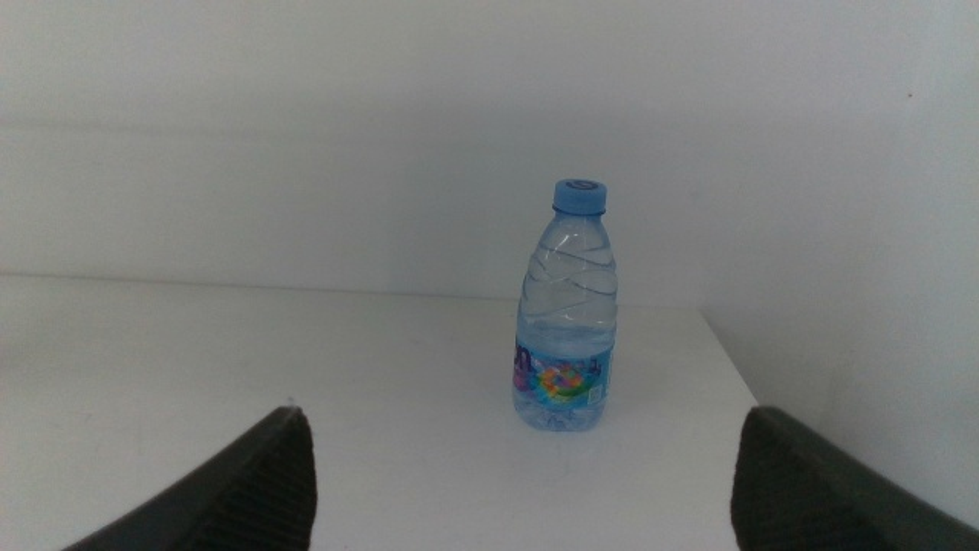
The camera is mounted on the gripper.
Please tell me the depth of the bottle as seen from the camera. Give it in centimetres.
I'd say 43.7 cm.
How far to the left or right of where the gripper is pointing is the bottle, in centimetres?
Something like 4.1 cm to the right.
